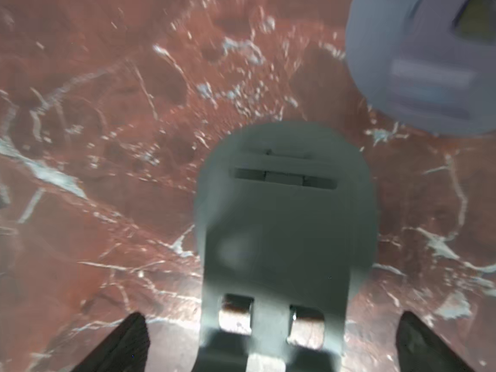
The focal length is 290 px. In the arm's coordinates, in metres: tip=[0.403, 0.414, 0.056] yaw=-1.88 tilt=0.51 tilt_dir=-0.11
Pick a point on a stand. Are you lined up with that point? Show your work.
Stand: pixel (283, 229)
Spot straight below the gripper: (276, 300)
Offset right in the picture ≈ 0.003 m
Offset up in the picture ≈ 0.026 m
Picture right, in the arm's axes = (cos(yaw), sin(yaw)) = (cos(-1.88), sin(-1.88)) = (-0.304, -0.953)
Picture up, in the arm's axes = (-sin(yaw), cos(yaw)) = (0.953, -0.304)
Move = offset right × picture right + offset up × picture up = 0.003 × (-0.304, -0.953) + 0.026 × (0.953, -0.304) = (0.024, -0.011) m
Goal = tip + move = (0.403, 0.414) + (0.024, -0.011) = (0.427, 0.403) m
Distance to move = √(0.024² + (-0.011)²) = 0.026 m
Lined up (within 0.02 m)? 0.026 ≥ 0.02, so no
